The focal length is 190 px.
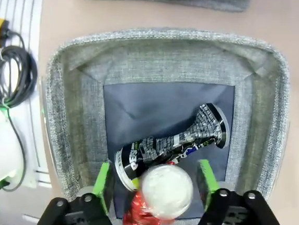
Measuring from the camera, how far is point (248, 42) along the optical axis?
0.134m

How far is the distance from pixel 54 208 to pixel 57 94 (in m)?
0.101

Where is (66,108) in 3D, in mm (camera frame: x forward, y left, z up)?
(170, 79, 4)

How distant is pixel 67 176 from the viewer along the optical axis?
171mm

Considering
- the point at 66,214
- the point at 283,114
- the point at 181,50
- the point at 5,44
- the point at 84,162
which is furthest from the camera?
the point at 5,44

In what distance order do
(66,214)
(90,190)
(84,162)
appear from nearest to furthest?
(66,214) < (90,190) < (84,162)

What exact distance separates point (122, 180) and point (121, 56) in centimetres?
13.3

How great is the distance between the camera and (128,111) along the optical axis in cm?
22.5

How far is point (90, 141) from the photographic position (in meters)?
0.226

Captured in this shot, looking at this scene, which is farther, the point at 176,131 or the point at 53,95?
the point at 176,131

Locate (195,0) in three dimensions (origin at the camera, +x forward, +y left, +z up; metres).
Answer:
(0.200, -0.056, 0.138)

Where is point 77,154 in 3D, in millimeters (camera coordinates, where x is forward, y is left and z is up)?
(204, 83, -49)

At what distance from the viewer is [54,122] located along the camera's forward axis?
154 millimetres

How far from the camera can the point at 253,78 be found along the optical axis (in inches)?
7.79

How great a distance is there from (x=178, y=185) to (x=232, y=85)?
13.9cm

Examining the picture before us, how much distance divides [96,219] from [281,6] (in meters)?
0.325

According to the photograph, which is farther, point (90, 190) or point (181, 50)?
point (181, 50)

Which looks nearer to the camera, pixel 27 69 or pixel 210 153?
pixel 210 153

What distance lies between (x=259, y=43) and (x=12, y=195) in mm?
1913

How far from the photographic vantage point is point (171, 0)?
20.5 cm

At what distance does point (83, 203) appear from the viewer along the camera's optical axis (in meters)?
0.093

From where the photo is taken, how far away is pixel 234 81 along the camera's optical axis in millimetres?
208

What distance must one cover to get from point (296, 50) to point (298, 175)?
212mm
